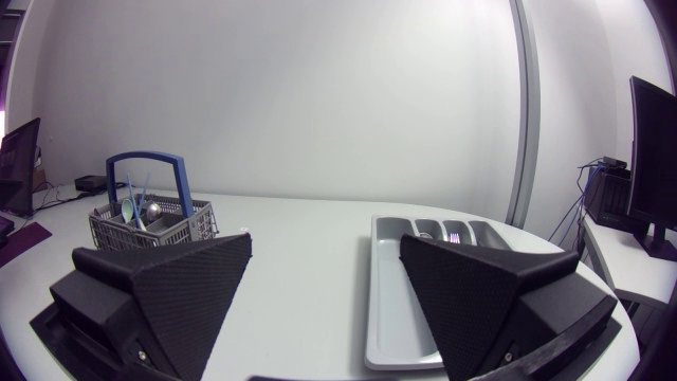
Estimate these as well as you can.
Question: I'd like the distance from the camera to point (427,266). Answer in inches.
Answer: 3.1 in

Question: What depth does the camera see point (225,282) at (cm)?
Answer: 7.5 cm

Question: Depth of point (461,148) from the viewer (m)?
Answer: 0.768 m

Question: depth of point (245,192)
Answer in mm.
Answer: 835 mm

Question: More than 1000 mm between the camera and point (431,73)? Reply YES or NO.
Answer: NO

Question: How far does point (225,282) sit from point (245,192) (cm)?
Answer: 80.5 cm

